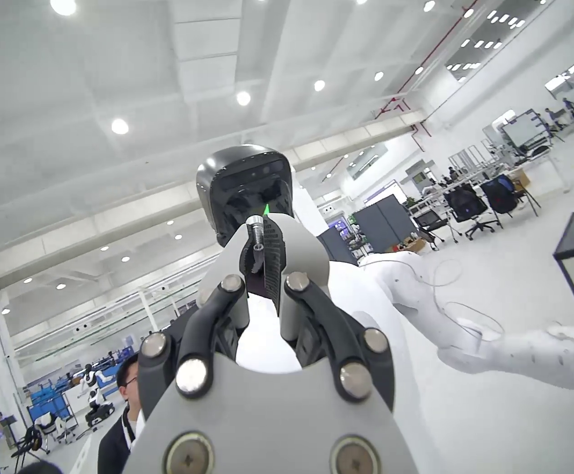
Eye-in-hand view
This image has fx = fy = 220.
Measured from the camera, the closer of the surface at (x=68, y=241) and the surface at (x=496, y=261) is the surface at (x=496, y=261).
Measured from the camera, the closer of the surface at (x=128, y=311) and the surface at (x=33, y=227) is the surface at (x=33, y=227).
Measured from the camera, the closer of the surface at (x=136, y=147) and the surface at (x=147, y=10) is the surface at (x=147, y=10).
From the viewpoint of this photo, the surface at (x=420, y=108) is 6.6 m away.
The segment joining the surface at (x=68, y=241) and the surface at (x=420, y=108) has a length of 9.8 m.
